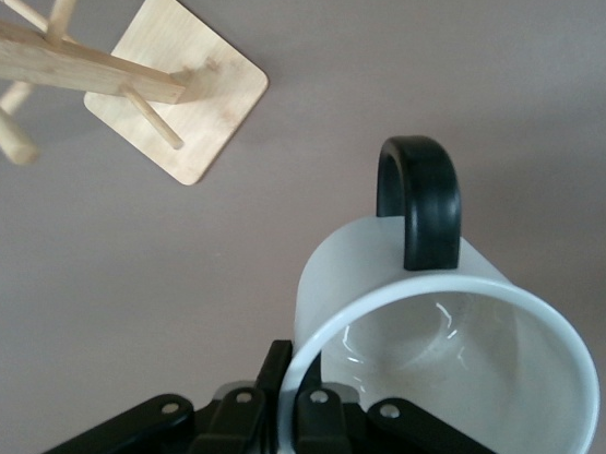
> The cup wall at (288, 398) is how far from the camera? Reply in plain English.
Roughly 12.8 centimeters from the viewpoint.
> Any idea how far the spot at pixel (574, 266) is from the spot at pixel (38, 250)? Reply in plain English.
Roughly 66.6 centimeters in a straight line.
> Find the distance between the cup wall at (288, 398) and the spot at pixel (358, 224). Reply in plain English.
That's roughly 8.4 centimeters.
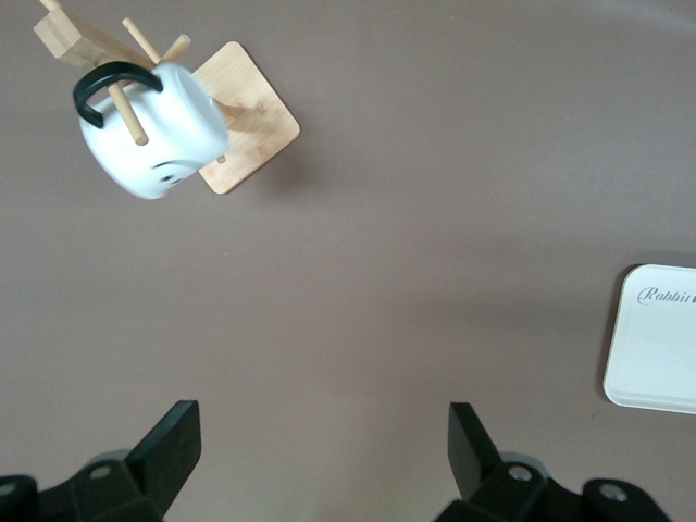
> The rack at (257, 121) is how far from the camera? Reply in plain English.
Roughly 60.8 centimeters from the viewpoint.
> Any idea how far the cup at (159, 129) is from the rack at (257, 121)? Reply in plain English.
Roughly 30.0 centimeters in a straight line.
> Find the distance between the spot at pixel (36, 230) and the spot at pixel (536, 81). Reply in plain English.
That's roughly 79.0 centimeters.
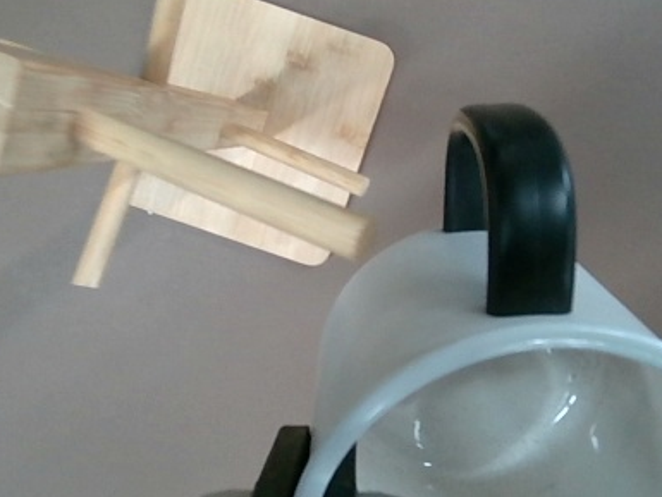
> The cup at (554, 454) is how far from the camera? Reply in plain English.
Roughly 20.5 centimeters from the viewpoint.
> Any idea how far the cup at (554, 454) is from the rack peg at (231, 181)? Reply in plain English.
Roughly 13.4 centimeters in a straight line.
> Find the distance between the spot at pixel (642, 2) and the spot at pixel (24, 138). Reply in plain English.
That's roughly 42.7 centimeters.
